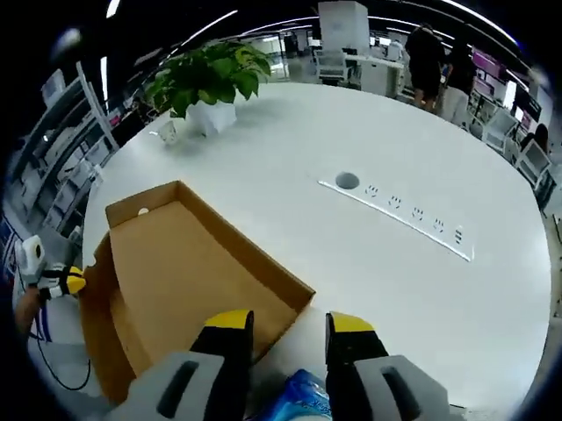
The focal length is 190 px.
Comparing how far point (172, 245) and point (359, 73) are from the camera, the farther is point (359, 73).
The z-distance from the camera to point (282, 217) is 273 millimeters.
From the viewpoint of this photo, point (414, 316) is 165 millimeters away.
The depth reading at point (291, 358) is 165 millimeters.
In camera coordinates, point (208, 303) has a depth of 168 millimeters.
